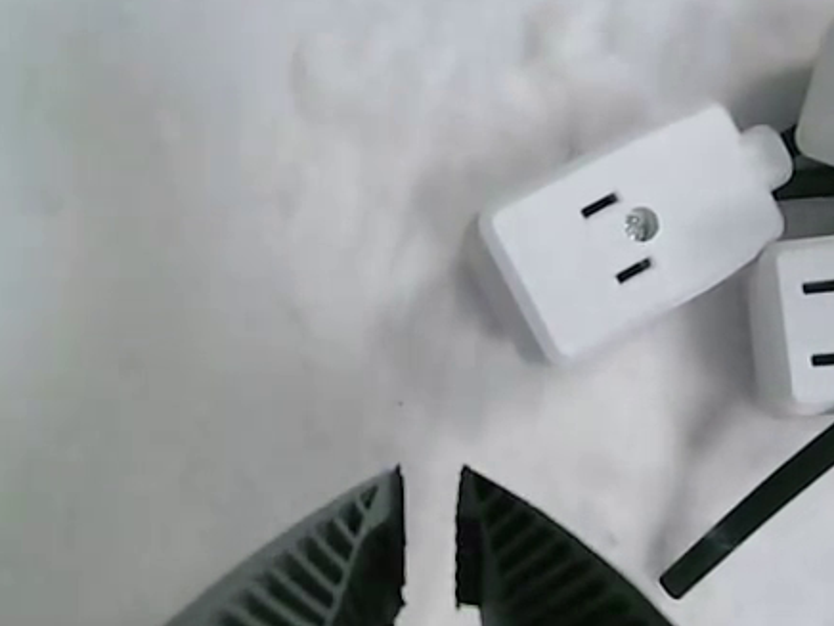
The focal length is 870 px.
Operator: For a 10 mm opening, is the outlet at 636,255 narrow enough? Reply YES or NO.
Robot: NO.
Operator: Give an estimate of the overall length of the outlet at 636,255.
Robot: 44 mm.
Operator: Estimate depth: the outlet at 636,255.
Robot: 124 mm.
